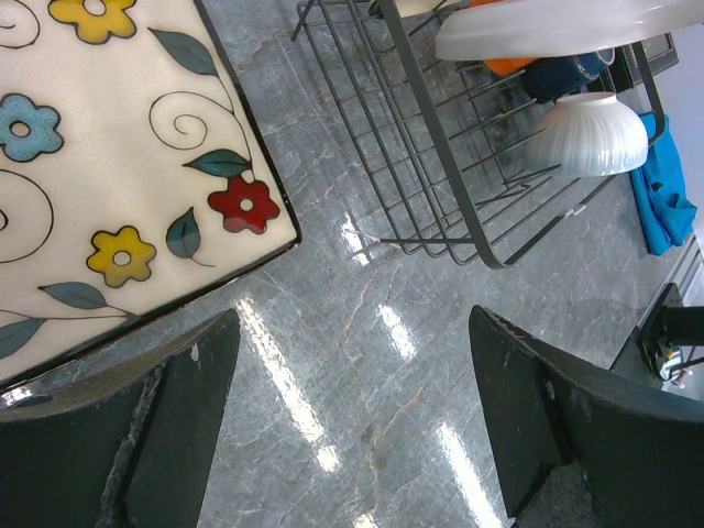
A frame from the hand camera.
Say right or left: which way should the white bowl at (592, 136) move to be centred horizontally in this photo?
Left
Horizontally speaking, does the dark blue mug at (548, 79) need to move left or right to be in the middle of the image?
Left
